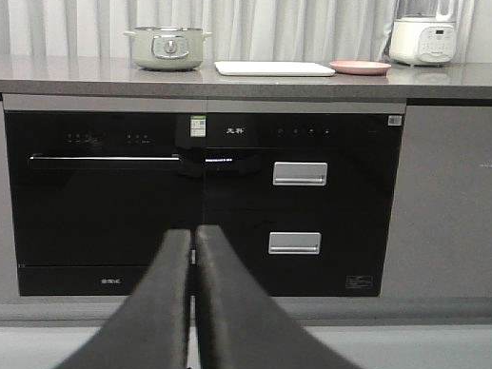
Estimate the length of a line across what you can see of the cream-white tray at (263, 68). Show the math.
Actual span ≈ 39.3 cm
Edge pixels: (216, 68), (332, 68)
Span in the image = 332 - 216 = 116 px
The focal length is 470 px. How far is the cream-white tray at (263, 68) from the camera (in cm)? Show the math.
Depth = focal length · actual span / span in the image = 470 · 39.3 / 116 = 159.2 cm
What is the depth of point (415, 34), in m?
1.773
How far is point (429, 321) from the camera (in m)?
1.630
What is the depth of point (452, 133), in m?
1.426
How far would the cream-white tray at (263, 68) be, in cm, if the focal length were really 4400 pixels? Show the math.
Depth = focal length · actual span / span in the image = 4400 · 39.3 / 116 = 1490.7 cm
